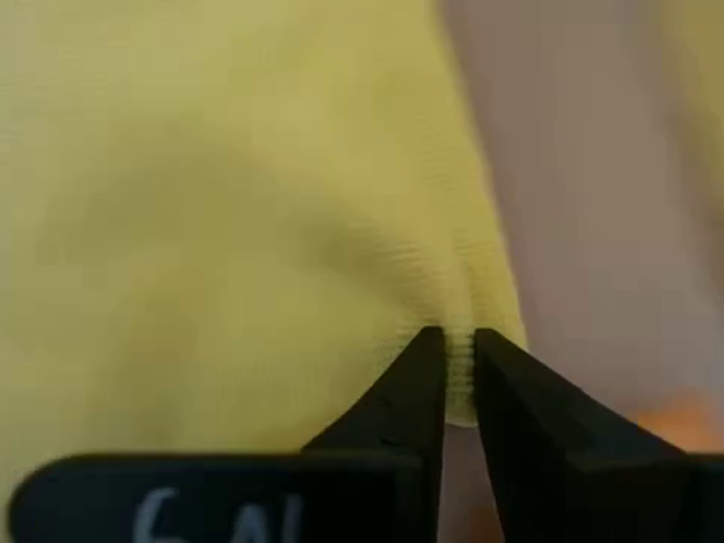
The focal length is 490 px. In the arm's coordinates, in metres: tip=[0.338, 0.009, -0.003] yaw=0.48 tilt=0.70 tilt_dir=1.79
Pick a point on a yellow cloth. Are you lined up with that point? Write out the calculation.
Yellow cloth: at (217, 225)
Going straight down, the gripper lands at: (450, 363)
Gap right in the picture: about -0.064 m
Gap up in the picture: about 0.041 m
Picture right, in the arm's axes = (cos(yaw), sin(yaw)) = (cos(0.48), sin(0.48)) = (0.887, 0.462)
Picture up, in the arm's axes = (-sin(yaw), cos(yaw)) = (-0.462, 0.887)
Move = gap right * picture right + gap up * picture up = -0.064 * (0.887, 0.462) + 0.041 * (-0.462, 0.887) = (-0.076, 0.007) m
New position = tip + move = (0.338, 0.009) + (-0.076, 0.007) = (0.262, 0.016) m
Length of the move = sqrt((-0.076)^2 + 0.007^2) = 0.076 m
Lined up (within 0.02 m)? 0.076 >= 0.02, so no
